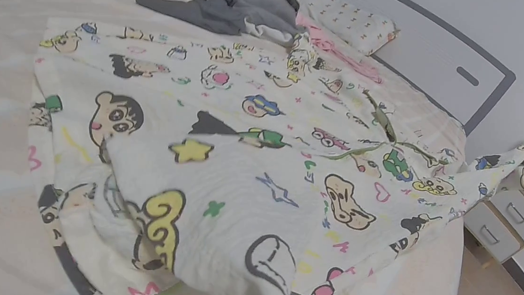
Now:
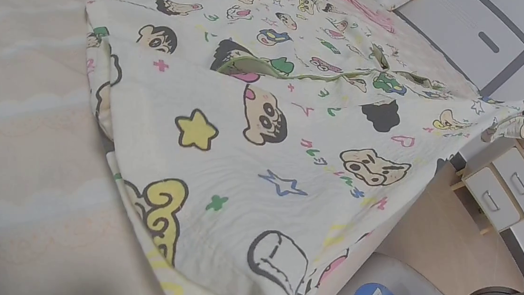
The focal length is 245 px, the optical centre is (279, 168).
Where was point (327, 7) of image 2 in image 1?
[317, 65]
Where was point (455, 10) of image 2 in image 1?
[431, 48]
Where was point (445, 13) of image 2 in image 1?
[422, 52]
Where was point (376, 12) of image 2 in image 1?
[359, 61]
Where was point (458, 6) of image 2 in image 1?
[434, 44]
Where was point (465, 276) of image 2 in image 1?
out of view
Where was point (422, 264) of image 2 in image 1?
out of view
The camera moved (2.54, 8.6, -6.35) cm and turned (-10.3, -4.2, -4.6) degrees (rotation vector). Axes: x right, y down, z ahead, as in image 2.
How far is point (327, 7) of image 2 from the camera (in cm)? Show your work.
In image 1: (317, 65)
Lens distortion: too large to triangulate
Estimated depth ≈ 50.7 cm
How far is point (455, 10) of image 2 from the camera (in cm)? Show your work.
In image 1: (431, 48)
Lens distortion: too large to triangulate
Estimated depth ≈ 108.0 cm
